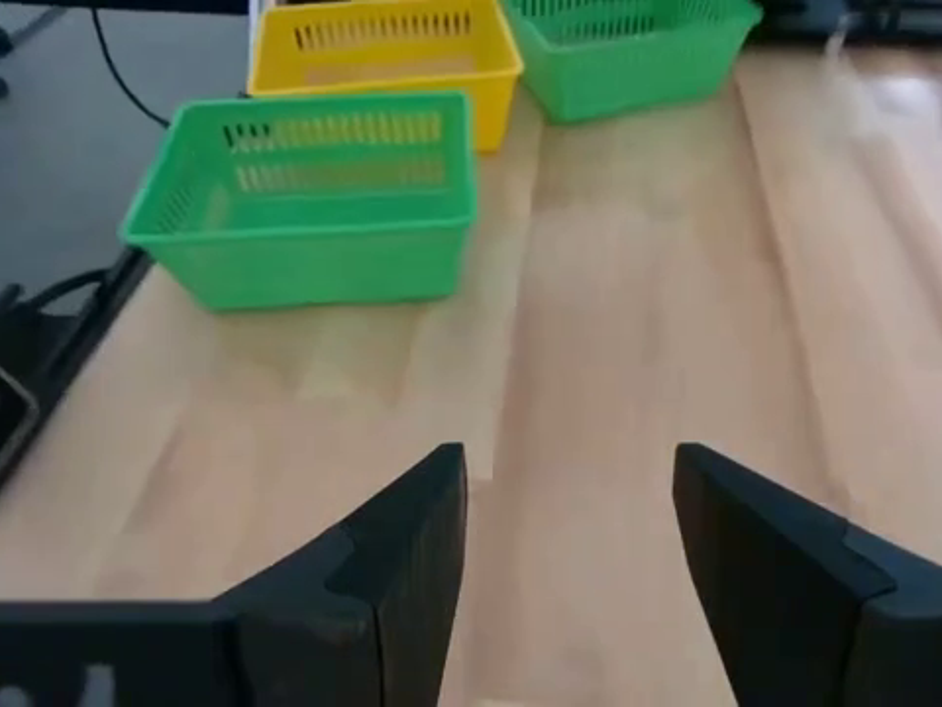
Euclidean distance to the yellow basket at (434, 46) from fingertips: 41.7 centimeters.
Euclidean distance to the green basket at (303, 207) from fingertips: 30.4 centimeters.
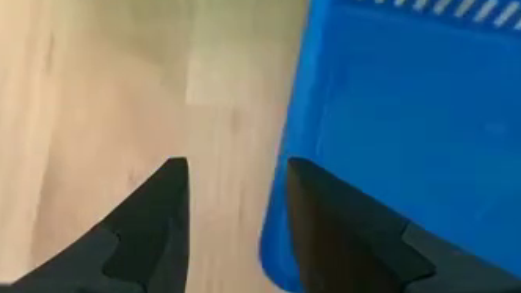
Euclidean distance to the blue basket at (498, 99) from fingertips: 11.9 centimeters.
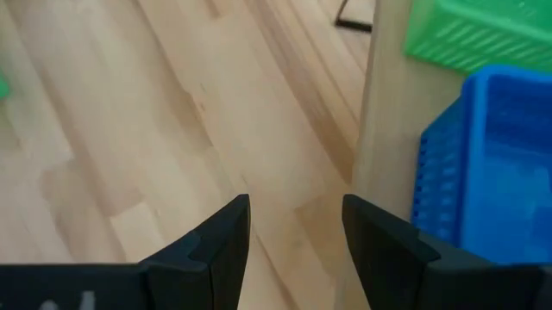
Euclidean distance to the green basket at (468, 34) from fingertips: 11.9 centimeters.
